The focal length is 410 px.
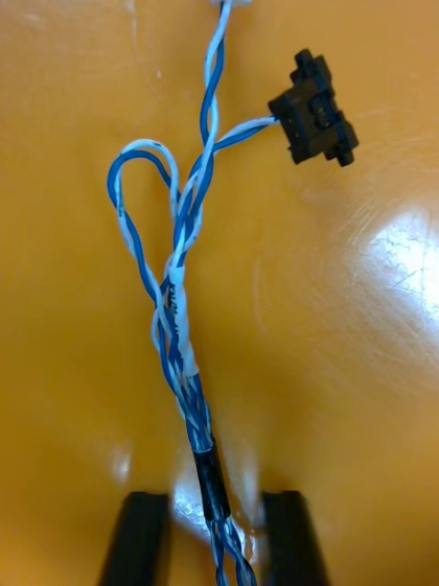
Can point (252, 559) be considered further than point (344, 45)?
Yes

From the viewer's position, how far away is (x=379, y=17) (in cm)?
6.9

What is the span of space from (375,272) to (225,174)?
0.036m

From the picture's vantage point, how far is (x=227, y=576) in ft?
0.342

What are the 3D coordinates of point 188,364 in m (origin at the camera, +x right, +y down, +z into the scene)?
(-0.006, 0.014, 0.083)

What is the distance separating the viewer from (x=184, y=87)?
0.233 ft

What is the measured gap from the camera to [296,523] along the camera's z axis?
0.299ft

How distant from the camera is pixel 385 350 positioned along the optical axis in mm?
90

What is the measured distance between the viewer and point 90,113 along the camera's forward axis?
0.072 m

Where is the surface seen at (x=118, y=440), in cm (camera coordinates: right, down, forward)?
(-2.3, 3.4, 9.4)

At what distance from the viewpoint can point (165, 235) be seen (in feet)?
0.258

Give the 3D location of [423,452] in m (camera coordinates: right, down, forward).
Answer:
(0.050, 0.039, 0.099)

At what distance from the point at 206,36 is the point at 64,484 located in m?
0.100

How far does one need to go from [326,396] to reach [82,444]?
5.7 centimetres

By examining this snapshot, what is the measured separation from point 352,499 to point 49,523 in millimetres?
77

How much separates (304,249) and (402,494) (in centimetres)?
7.1

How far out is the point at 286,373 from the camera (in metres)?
0.090

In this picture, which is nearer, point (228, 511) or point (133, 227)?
point (133, 227)

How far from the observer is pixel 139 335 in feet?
0.281

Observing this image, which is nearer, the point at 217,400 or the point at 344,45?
the point at 344,45

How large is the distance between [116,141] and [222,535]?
0.091m
